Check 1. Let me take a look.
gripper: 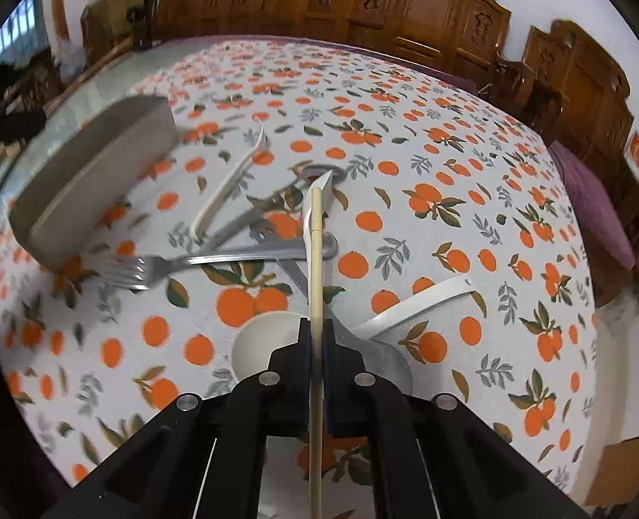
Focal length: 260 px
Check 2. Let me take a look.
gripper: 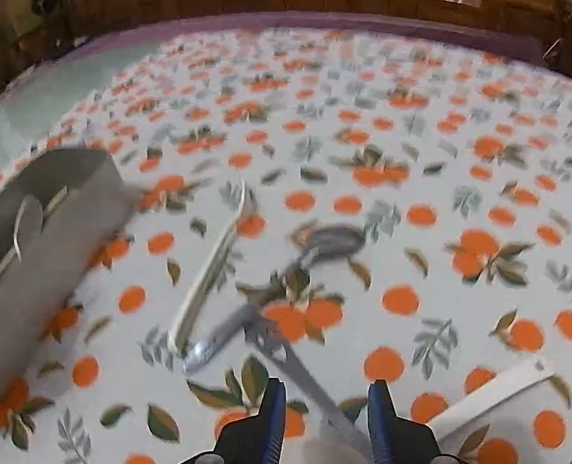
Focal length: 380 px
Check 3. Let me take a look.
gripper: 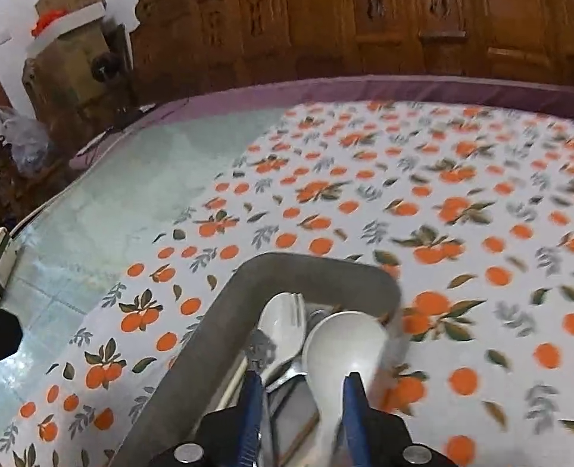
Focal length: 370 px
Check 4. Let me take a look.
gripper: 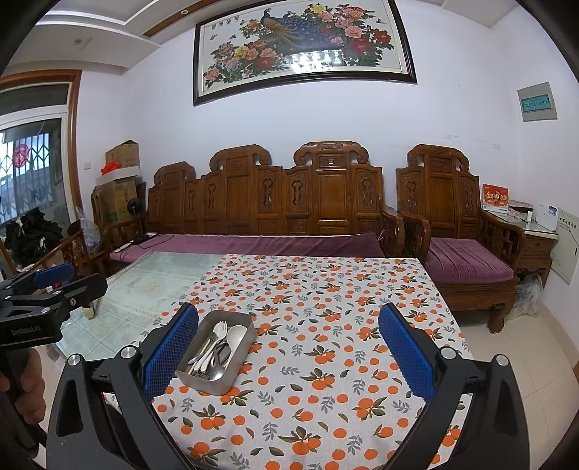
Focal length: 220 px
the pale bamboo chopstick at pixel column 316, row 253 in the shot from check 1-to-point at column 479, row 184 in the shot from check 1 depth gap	11 centimetres
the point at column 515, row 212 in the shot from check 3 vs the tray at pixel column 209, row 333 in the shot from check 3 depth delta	7 centimetres
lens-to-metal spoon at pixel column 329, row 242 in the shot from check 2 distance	25 centimetres
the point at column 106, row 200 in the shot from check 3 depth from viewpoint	64 centimetres
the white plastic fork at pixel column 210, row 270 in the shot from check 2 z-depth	24 centimetres
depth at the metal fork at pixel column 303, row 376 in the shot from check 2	19 centimetres
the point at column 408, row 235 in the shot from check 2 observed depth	25 centimetres
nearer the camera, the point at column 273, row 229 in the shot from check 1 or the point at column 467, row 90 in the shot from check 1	the point at column 273, row 229 in the shot from check 1
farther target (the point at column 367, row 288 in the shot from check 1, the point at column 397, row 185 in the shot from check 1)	the point at column 397, row 185 in the shot from check 1
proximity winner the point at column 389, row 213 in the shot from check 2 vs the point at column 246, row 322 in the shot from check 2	the point at column 246, row 322 in the shot from check 2
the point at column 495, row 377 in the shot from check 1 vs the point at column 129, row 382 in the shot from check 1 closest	the point at column 129, row 382 in the shot from check 1
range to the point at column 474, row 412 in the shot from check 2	16 centimetres
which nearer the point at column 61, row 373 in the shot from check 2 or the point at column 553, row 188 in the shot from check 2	the point at column 61, row 373 in the shot from check 2
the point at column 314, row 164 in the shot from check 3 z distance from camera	49 centimetres
